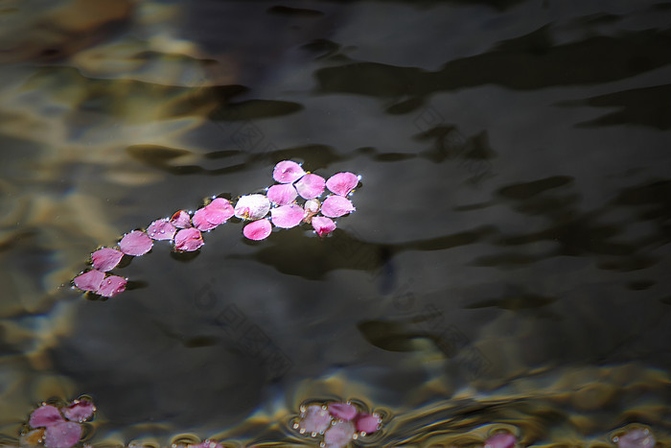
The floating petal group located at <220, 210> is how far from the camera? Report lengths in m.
Roughly 0.344 meters from the viewpoint.
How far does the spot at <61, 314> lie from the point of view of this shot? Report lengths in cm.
About 33.3 centimeters.
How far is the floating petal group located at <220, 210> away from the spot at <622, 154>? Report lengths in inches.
The distance is about 6.7 inches.
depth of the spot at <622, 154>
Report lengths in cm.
The camera is 34.7 centimeters from the spot at <622, 154>.
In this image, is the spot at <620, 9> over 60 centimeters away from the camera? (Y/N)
N
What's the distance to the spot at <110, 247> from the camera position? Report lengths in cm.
About 34.0 centimeters.
